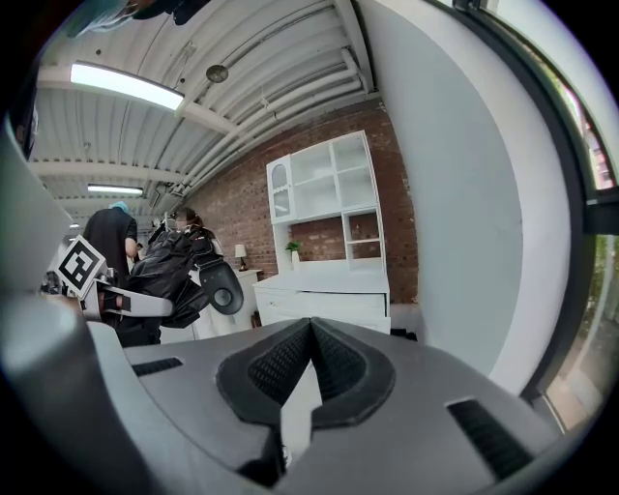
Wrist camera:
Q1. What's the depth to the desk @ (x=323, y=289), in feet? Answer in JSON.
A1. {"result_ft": 2.9}

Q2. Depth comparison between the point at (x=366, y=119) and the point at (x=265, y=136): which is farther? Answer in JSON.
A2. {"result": "point at (x=265, y=136)"}

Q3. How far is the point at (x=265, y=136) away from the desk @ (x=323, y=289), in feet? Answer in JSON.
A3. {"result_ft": 6.8}

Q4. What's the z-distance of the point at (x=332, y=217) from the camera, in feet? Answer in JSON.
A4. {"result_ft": 4.6}

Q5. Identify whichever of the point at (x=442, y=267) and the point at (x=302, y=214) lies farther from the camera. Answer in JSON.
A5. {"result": "point at (x=302, y=214)"}

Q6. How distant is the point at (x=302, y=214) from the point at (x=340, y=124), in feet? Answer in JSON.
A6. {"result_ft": 3.8}

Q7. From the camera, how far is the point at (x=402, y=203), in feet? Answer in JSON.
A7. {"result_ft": 3.9}

